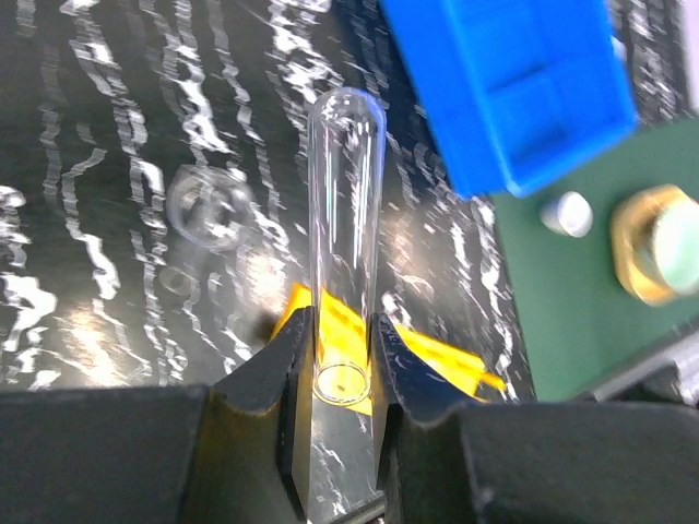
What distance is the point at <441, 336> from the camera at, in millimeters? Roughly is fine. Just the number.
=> 470
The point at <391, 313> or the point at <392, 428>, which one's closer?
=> point at <392, 428>
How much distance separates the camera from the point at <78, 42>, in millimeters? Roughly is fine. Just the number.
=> 326
